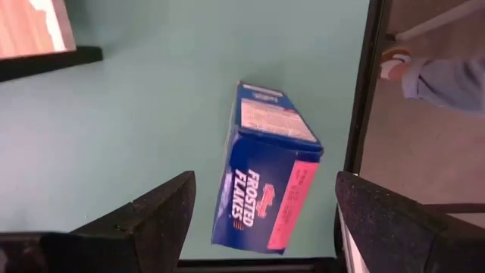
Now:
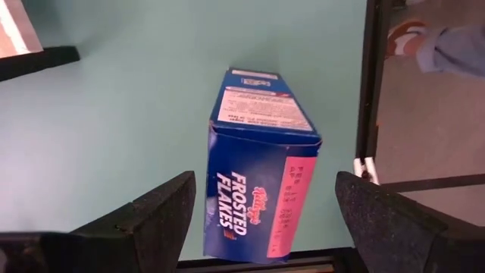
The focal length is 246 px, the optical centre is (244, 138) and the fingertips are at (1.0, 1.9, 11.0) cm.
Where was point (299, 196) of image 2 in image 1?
[301, 196]
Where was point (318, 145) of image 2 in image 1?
[321, 154]
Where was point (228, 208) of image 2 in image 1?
[240, 201]
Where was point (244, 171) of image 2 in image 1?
[258, 170]
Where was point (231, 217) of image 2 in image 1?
[242, 209]
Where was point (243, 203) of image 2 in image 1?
[254, 197]
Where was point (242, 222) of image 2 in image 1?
[251, 214]
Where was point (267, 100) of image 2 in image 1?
[277, 113]
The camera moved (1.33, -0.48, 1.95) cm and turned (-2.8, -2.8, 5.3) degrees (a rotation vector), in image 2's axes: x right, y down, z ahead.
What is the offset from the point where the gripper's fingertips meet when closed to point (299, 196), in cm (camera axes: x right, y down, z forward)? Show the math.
Same point in image 1: (301, 196)
Lens distortion: small
Corrected for the turn = (301, 196) rotated by (2.8, 2.8, -5.3) degrees = (318, 178)
Disparity in x = 318 − 299 = 19 px
Pixels from centre = 318 − 244 = 74 px
Depth = (focal length × move right − pixels from centre × move ahead) ÷ disparity = (246 × 1.33 − 74 × 1.95) ÷ 19 = (327.18 − 144.3) ÷ 19 = 182.88 ÷ 19 = 9.6 cm
Right of the camera = (x − centre x) × depth ÷ focal length = (299 − 244) × 9.6 ÷ 246 = 2.1 cm
Down from the camera = (y − centre y) × depth ÷ focal length = (196 − 138) × 9.6 ÷ 246 = 2.3 cm
Offset = (right, down, depth) − fingertips = (2.1, 2.3, 9.6) − (1.0, 1.9, 11.0) = (1.1, 0.4, -1.4) cm
Is that point where the fingertips would close? yes
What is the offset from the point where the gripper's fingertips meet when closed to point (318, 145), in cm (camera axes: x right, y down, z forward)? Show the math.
Same point in image 1: (321, 154)
Lens distortion: small
Corrected for the turn = (321, 154) rotated by (2.8, 2.8, -5.3) degrees = (335, 134)
Disparity in x = 335 − 318 = 17 px
Pixels from centre = 335 − 244 = 91 px
Depth = (focal length × move right − pixels from centre × move ahead) ÷ disparity = (246 × 1.33 − 91 × 1.95) ÷ 17 = (327.18 − 177.45) ÷ 17 = 149.73 ÷ 17 = 8.8 cm
Right of the camera = (x − centre x) × depth ÷ focal length = (318 − 244) × 8.8 ÷ 246 = 2.6 cm
Down from the camera = (y − centre y) × depth ÷ focal length = (145 − 138) × 8.8 ÷ 246 = 0.3 cm
Offset = (right, down, depth) − fingertips = (2.6, 0.3, 8.8) − (1.0, 1.9, 11.0) = (1.6, -1.6, -2.2) cm
Is that point where the fingertips would close? no
